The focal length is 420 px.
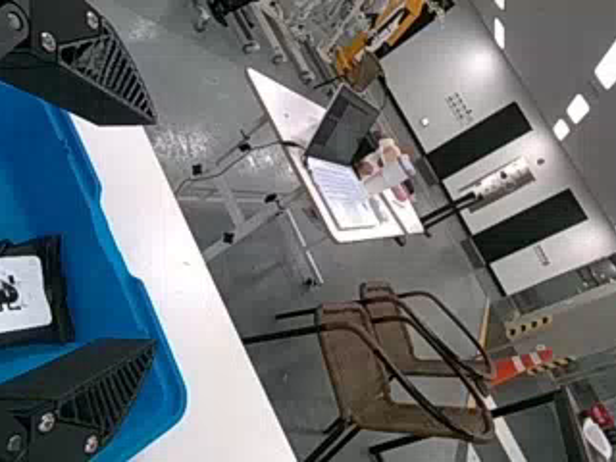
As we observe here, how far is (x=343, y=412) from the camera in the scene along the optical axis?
1.30 meters

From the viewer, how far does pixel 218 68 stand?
2.92 meters

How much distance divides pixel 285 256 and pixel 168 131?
902mm

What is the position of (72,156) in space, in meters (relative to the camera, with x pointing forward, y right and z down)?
(0.365, -0.208, -0.066)

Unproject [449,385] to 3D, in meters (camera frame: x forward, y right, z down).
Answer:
(3.806, 1.287, 1.412)

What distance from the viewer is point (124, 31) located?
2211mm

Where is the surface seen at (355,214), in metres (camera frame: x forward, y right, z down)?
(1.333, 0.149, -0.052)

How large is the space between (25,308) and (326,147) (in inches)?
41.46

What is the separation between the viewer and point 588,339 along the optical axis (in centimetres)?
685.4

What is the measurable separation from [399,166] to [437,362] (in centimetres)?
86.1

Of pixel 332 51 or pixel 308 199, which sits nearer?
pixel 308 199

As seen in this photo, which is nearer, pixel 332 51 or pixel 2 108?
pixel 2 108

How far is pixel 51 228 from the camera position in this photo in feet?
1.21

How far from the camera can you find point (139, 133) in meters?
0.57

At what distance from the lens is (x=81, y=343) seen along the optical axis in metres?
0.36

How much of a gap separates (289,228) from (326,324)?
129.2 cm

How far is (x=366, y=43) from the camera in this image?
633.1 cm

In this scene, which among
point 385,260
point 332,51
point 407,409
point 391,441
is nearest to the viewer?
point 407,409

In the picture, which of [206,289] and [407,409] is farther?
[407,409]

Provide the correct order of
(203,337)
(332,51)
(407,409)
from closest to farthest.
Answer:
1. (203,337)
2. (407,409)
3. (332,51)

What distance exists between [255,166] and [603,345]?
695.9 cm

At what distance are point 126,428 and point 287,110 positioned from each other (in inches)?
45.99

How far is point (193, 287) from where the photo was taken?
0.51 meters
